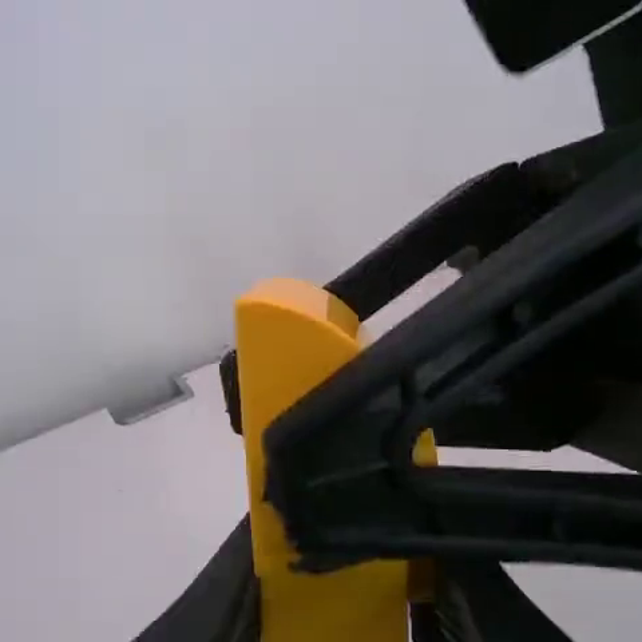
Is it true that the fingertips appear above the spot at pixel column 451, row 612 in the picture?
Yep
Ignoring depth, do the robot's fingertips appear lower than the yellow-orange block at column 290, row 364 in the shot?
Yep
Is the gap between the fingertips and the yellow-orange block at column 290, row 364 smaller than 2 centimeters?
Nope
